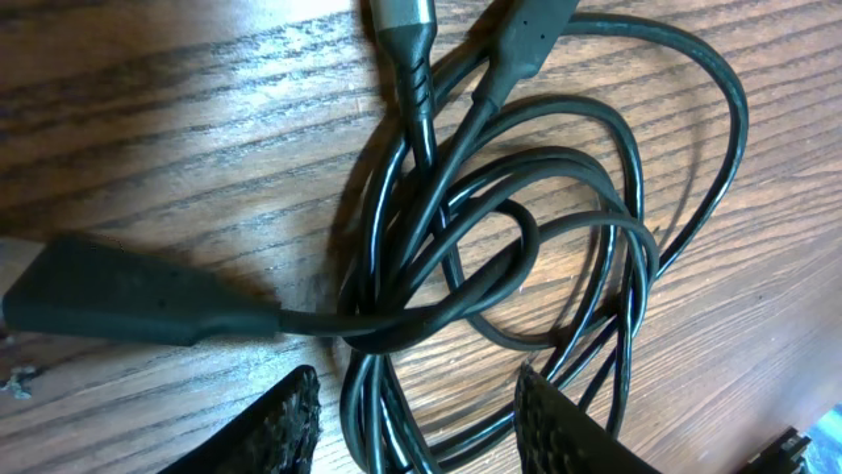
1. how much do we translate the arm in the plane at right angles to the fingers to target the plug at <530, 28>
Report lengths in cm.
2.5 cm right / 7.2 cm up
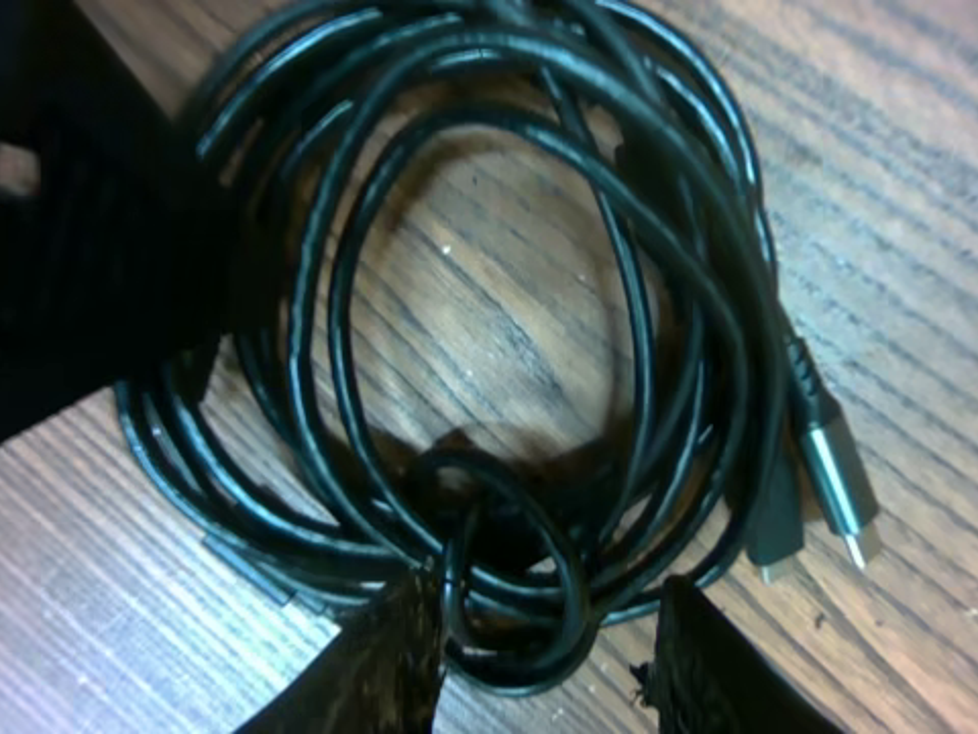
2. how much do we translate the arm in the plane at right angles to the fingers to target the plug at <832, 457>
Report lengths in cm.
5.2 cm right / 0.4 cm up
